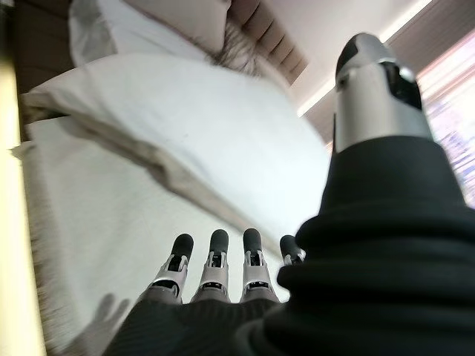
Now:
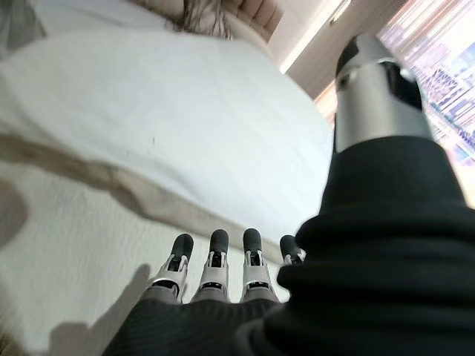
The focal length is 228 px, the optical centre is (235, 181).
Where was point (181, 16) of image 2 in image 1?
[219, 53]
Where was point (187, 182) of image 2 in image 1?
[206, 170]
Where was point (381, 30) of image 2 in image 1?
hidden
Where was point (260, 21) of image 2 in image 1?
[287, 67]
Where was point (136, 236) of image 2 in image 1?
[160, 203]
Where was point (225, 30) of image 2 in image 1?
[254, 69]
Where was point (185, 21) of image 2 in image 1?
[222, 58]
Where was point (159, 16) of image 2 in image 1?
[201, 50]
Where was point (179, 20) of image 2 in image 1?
[217, 56]
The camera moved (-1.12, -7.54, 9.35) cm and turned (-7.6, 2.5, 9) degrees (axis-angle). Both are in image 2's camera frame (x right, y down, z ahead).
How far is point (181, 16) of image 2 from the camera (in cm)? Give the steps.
Same point in image 1: (219, 53)
Lens distortion: small
Corrected for the turn = (219, 53) rotated by (7.6, -2.5, -9) degrees = (183, 14)
Disparity in x = 183 − 181 = 2 px, too small to triangulate
Depth by eye ≈ 116.7 cm
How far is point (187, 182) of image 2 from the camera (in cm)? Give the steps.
Same point in image 1: (206, 170)
Lens distortion: small
Corrected for the turn = (206, 170) rotated by (7.6, -2.5, -9) degrees = (192, 145)
Disparity in y = 145 − 182 = -37 px
Pixels from centre = 145 − 181 = -36 px
Depth = (focal length × move down − pixels from centre × move ahead) ÷ disparity = (228 × (-7.54) − (-36) × 9.35) ÷ (-37) = (-1719.12 − (-336.6)) ÷ (-37) = -1382.52 ÷ (-37) = 37.4 cm
